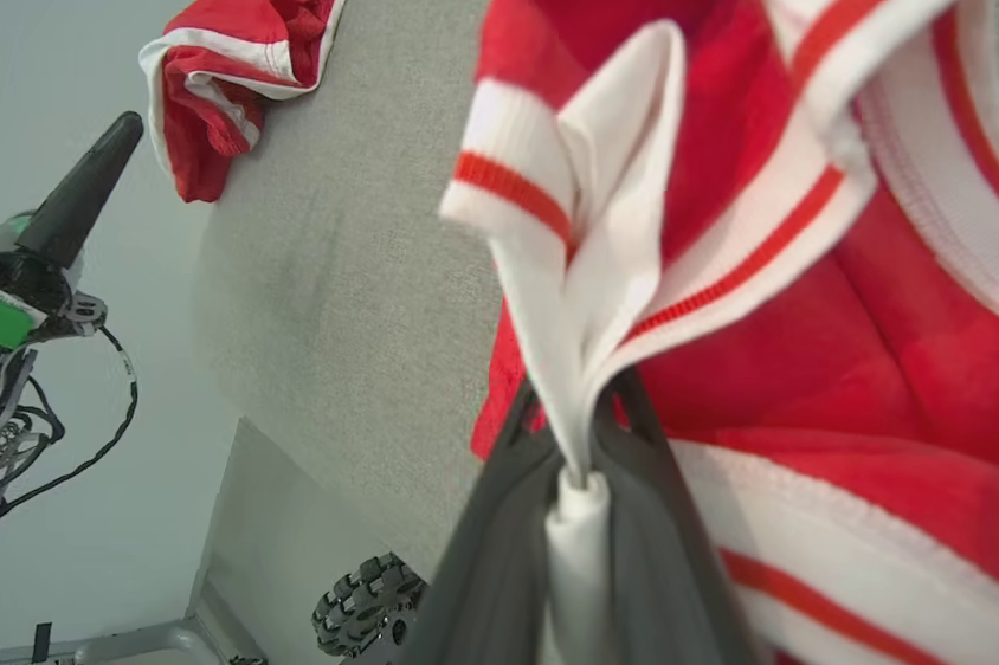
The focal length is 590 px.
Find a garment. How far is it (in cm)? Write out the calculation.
Position in the image: (240, 49)
Edges: (183, 10), (282, 98)
Span in pixels = √((282 - 183)² + (98 - 10)²) = 132 px
Actual span ≈ 9.1 cm
Depth = focal length · actual span / span in pixels = 590 · 9.1 / 132 = 40.7 cm
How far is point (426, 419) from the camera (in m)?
0.290
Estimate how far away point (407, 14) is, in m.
0.364
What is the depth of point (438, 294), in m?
0.297
